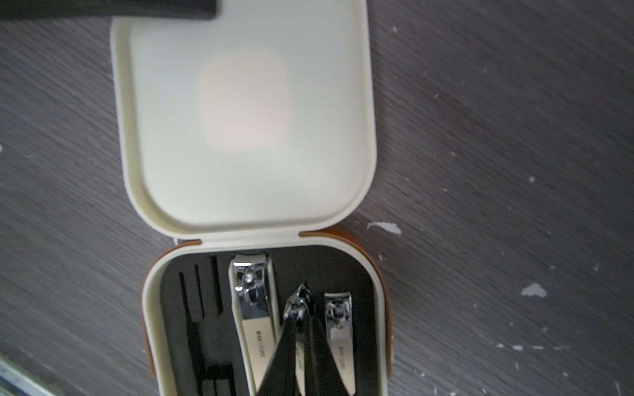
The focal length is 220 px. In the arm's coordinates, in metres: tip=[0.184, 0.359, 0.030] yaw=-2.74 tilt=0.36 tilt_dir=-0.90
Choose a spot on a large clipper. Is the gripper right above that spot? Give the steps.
Large clipper: pixel (253, 301)
Spot straight below the gripper: (311, 325)
Gap right in the picture ~ -0.024 m
Gap up in the picture ~ 0.011 m
Picture right, in the arm's axes = (cos(yaw), sin(yaw)) = (cos(-2.74), sin(-2.74)) = (-0.920, -0.391)
Picture up, in the arm's axes = (-sin(yaw), cos(yaw)) = (0.391, -0.920)
Move = gap right * picture right + gap up * picture up = -0.024 * (-0.920, -0.391) + 0.011 * (0.391, -0.920) = (0.026, -0.001) m
Target = tip + move = (0.184, 0.359) + (0.026, -0.001) = (0.210, 0.358) m
Distance to move = sqrt(0.026**2 + (-0.001)**2) = 0.026 m
Lined up (within 0.02 m)? 0.026 >= 0.02, so no
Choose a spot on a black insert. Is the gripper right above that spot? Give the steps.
Black insert: pixel (192, 325)
Spot straight below the gripper: (311, 325)
Gap right in the picture ~ -0.054 m
Gap up in the picture ~ -0.004 m
Picture right, in the arm's axes = (cos(yaw), sin(yaw)) = (cos(-2.74), sin(-2.74)) = (-0.920, -0.391)
Picture up, in the arm's axes = (-sin(yaw), cos(yaw)) = (0.391, -0.920)
Move = gap right * picture right + gap up * picture up = -0.054 * (-0.920, -0.391) + (-0.004) * (0.391, -0.920) = (0.048, 0.025) m
Target = tip + move = (0.184, 0.359) + (0.048, 0.025) = (0.232, 0.384) m
Distance to move = sqrt(0.048**2 + 0.025**2) = 0.054 m
Lined up (within 0.02 m)? 0.054 >= 0.02, so no
